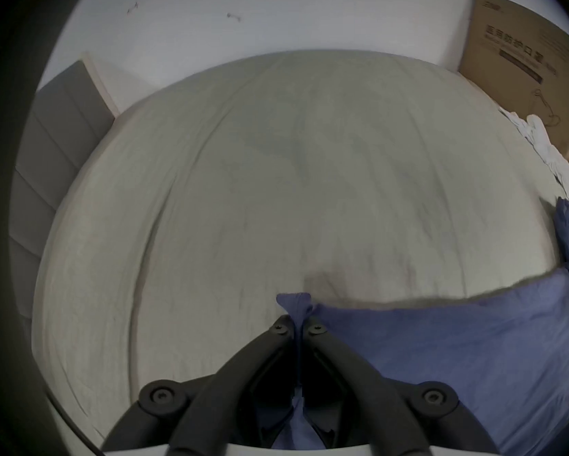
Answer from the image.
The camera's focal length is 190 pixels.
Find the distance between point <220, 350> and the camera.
Approx. 11.1 centimeters

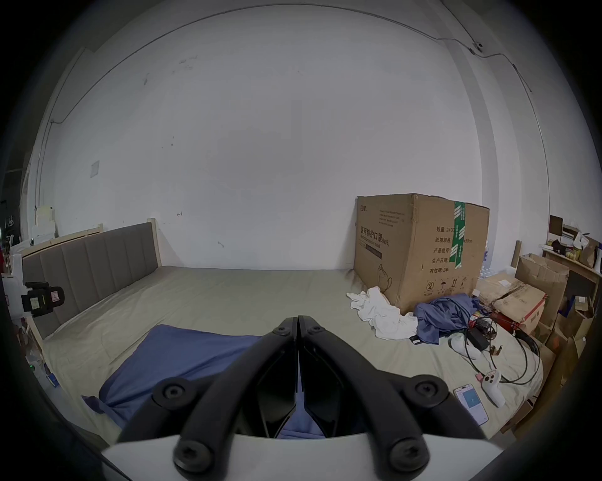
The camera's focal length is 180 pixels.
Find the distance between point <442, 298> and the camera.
Approx. 54.6 centimeters

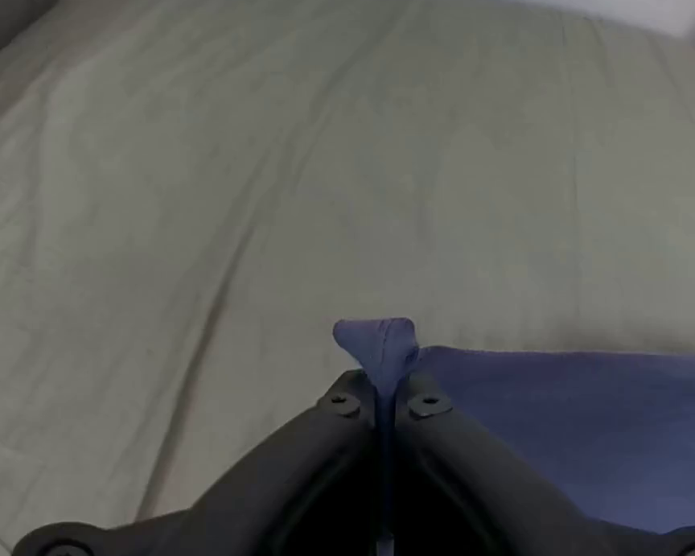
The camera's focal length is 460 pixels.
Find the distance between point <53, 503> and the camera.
Approx. 24.3 centimeters

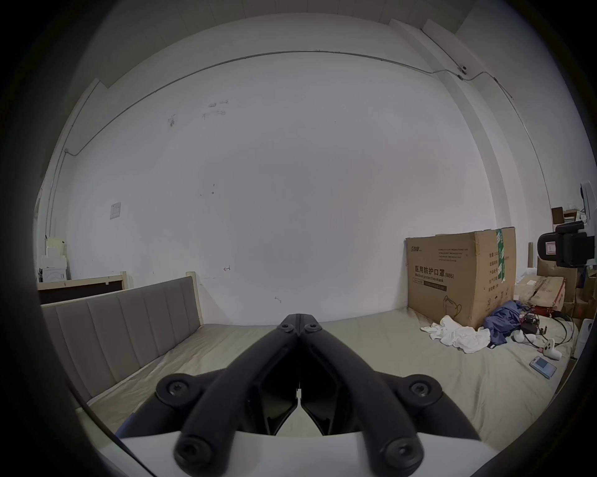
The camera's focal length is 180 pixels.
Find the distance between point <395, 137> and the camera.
Approx. 115.1 centimeters

